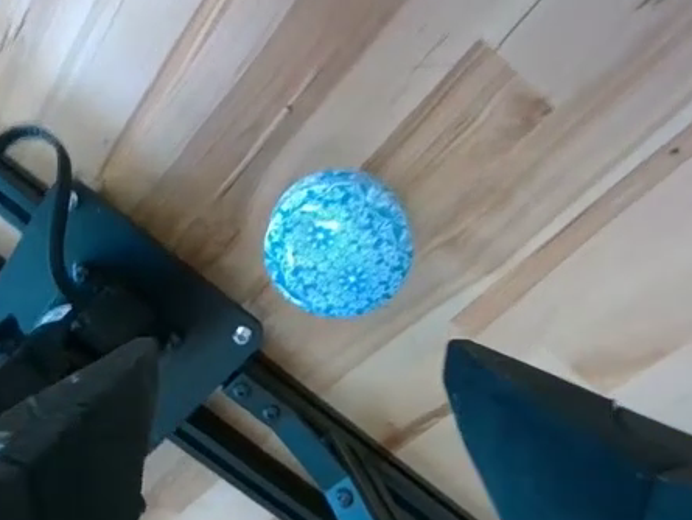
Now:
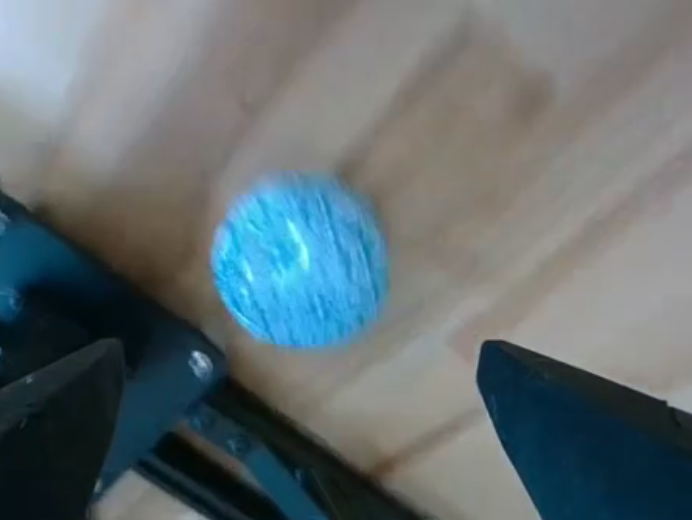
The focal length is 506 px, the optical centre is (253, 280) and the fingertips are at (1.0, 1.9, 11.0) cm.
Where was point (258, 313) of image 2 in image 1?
[301, 288]
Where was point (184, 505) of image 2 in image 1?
[214, 473]
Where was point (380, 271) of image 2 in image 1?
[406, 254]
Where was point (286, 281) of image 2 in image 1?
[327, 260]
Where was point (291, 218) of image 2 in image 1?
[333, 205]
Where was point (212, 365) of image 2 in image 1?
[252, 337]
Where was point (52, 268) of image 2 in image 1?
[115, 245]
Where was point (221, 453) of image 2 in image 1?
[254, 420]
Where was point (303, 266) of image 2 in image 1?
[342, 247]
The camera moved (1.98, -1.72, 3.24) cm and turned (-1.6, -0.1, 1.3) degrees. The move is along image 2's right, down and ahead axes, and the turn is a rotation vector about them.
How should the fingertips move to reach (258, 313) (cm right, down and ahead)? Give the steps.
In image 1: (301, 288)
Lens distortion: small
Corrected for the turn = (301, 288) rotated by (1.6, 0.1, -1.3) degrees = (302, 273)
Parallax in x = 302 − 258 = 44 px
Pixels from centre = 302 − 253 = 49 px
Depth = (focal length × move right − pixels from centre × move ahead) / parallax = (506 × 1.98 − 49 × 3.24) / 44 = (1001.88 − 158.76) / 44 = 843.12 / 44 = 19.2 cm
Right of the camera = (x − centre x) × depth / focal length = (258 − 253) × 19.2 / 506 = 0.2 cm
Down from the camera = (y − centre y) × depth / focal length = (313 − 280) × 19.2 / 506 = 1.3 cm
Offset = (right, down, depth) − fingertips = (0.2, 1.3, 19.2) − (1.0, 1.9, 11.0) = (-0.8, -0.6, 8.2) cm
Would the fingertips close on that exact spot? no
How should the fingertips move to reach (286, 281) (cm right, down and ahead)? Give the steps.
In image 1: (327, 260)
Lens distortion: small
Corrected for the turn = (327, 260) rotated by (1.6, 0.1, -1.3) degrees = (327, 244)
Parallax in x = 327 − 286 = 41 px
Pixels from centre = 327 − 253 = 74 px
Depth = (focal length × move right − pixels from centre × move ahead) / parallax = (506 × 1.98 − 74 × 3.24) / 41 = (1001.88 − 239.76) / 41 = 762.12 / 41 = 18.6 cm
Right of the camera = (x − centre x) × depth / focal length = (286 − 253) × 18.6 / 506 = 1.2 cm
Down from the camera = (y − centre y) × depth / focal length = (281 − 280) × 18.6 / 506 = 0.0 cm
Offset = (right, down, depth) − fingertips = (1.2, 0.0, 18.6) − (1.0, 1.9, 11.0) = (0.2, -1.9, 7.6) cm
Would the fingertips close on that exact spot? no
